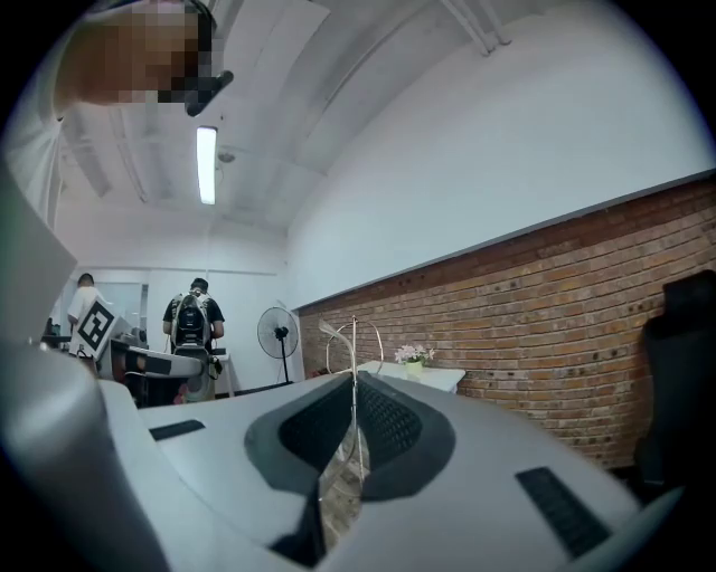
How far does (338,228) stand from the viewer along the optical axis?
5.652ft

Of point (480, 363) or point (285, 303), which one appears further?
point (285, 303)

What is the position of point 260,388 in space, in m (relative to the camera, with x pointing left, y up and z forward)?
(1.639, -1.704, 2.366)

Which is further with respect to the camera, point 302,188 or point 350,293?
point 302,188

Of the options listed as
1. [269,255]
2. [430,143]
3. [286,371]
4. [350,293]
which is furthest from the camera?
[269,255]

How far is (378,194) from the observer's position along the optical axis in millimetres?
1268

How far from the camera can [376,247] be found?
4.191 ft

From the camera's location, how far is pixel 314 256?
7.033 feet

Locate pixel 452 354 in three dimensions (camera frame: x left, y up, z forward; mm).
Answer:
(-579, -413, 913)

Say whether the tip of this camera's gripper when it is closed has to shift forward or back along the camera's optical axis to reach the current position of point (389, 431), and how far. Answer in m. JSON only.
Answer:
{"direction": "back", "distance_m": 0.031}

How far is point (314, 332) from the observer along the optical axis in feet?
7.940

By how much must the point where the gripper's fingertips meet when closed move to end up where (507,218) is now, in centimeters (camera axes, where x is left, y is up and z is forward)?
(-70.1, 37.3, 49.2)

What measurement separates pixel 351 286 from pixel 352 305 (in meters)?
0.291

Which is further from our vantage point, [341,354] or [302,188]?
[302,188]

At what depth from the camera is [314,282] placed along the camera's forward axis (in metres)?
2.115

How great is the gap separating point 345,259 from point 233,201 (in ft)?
7.706

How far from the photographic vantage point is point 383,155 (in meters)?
1.225

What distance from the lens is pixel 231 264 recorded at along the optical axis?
2.519 metres

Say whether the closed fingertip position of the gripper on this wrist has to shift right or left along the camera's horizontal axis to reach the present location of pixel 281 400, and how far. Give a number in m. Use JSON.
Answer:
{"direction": "left", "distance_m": 0.032}

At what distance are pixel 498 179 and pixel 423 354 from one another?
1059 mm

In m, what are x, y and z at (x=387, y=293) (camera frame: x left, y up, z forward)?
(-0.245, -0.050, 1.362)

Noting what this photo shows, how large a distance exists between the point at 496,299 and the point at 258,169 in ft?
9.383

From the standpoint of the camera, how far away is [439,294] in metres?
1.017

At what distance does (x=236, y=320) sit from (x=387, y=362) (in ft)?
8.189

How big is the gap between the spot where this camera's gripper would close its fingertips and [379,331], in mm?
1358

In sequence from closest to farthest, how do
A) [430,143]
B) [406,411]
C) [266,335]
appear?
[406,411], [430,143], [266,335]

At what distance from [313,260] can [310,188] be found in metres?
1.200
